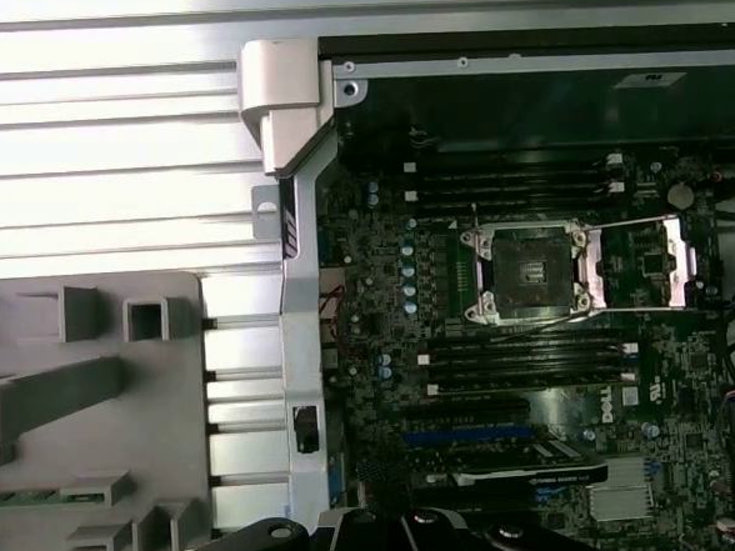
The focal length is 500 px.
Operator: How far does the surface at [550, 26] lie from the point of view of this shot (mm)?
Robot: About 398 mm.
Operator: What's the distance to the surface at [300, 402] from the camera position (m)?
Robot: About 0.206 m.
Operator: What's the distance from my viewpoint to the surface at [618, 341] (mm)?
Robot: About 361 mm.
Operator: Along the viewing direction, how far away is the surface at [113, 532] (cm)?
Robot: About 34.0 cm.
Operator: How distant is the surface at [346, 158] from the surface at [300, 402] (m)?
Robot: About 0.201 m.
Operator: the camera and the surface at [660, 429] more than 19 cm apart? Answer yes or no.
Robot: Yes.
